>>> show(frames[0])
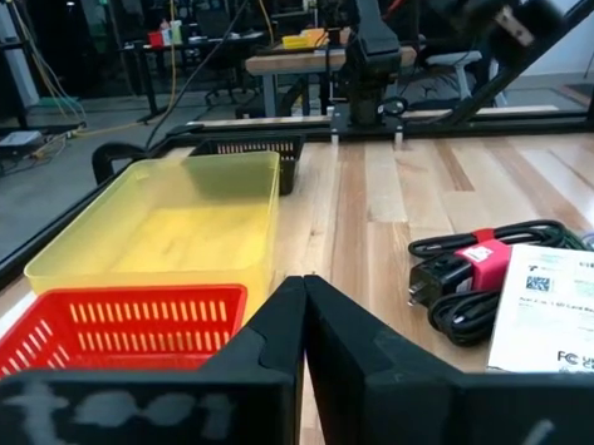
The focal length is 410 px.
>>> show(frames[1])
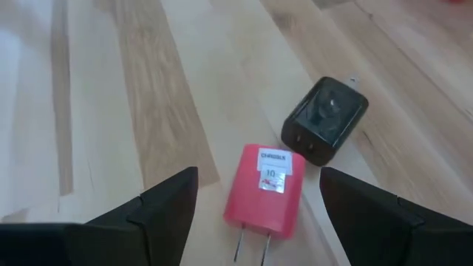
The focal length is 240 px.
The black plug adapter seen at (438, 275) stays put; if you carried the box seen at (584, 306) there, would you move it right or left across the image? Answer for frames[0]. left
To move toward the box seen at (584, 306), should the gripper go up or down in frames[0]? down
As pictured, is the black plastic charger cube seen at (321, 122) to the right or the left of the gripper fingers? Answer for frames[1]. right
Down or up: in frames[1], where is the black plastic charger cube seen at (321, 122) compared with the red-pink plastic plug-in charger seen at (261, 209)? up
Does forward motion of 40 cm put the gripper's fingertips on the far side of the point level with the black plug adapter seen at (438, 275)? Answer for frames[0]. Yep
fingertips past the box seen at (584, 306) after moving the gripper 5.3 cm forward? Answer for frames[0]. Nope
